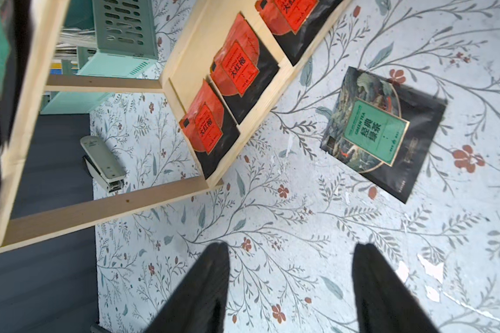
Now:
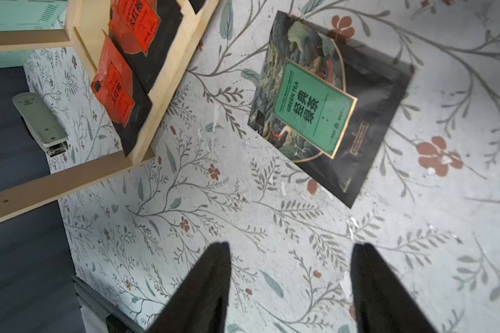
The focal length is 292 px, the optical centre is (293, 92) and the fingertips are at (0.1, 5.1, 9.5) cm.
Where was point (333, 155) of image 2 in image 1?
[391, 163]
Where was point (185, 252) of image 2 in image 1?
[244, 272]
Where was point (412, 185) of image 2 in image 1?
[451, 181]
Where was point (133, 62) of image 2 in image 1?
[228, 102]
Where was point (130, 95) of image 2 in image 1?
[219, 127]
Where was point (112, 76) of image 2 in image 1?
[203, 114]
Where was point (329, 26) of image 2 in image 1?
[387, 76]
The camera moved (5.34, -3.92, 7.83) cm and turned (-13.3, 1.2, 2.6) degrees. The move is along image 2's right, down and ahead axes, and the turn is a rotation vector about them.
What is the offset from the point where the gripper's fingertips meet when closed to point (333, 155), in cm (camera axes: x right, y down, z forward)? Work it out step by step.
In image 1: (391, 163)
Lens distortion: small
Without the rotation = (391, 163) rotated by (13.3, -1.2, -2.6) degrees = (383, 89)
Disparity in y = 89 - 155 = -66 px
Pixels from centre = 89 - 92 = -3 px
Depth = (focal length * move down - pixels from centre * move ahead) / disparity = (292 * (-3.92) - (-3) * 7.83) / (-66) = (-1144.64 - (-23.49)) / (-66) = -1121.15 / (-66) = 17.0 cm
Right of the camera: about 2.4 cm
Down from the camera: about 3.4 cm
Offset = (right, down, depth) - fingertips = (2.4, 3.4, 17.0) - (0.1, 5.1, 9.5) = (2.3, -1.7, 7.5) cm
Is that point where the fingertips would close? no
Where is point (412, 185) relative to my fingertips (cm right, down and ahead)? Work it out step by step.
In image 1: (451, 181)
Lens distortion: small
Without the rotation = (451, 181) rotated by (13.3, -1.2, -2.6) degrees = (439, 103)
Disparity in y = 103 - 185 = -82 px
Pixels from centre = 103 - 92 = 11 px
Depth = (focal length * move down - pixels from centre * move ahead) / disparity = (292 * (-3.92) - 11 * 7.83) / (-82) = (-1144.64 - 86.13) / (-82) = -1230.77 / (-82) = 15.0 cm
Right of the camera: about 6.2 cm
Down from the camera: about 4.5 cm
Offset = (right, down, depth) - fingertips = (6.2, 4.5, 15.0) - (0.1, 5.1, 9.5) = (6.1, -0.6, 5.5) cm
Is that point where the fingertips would close? no
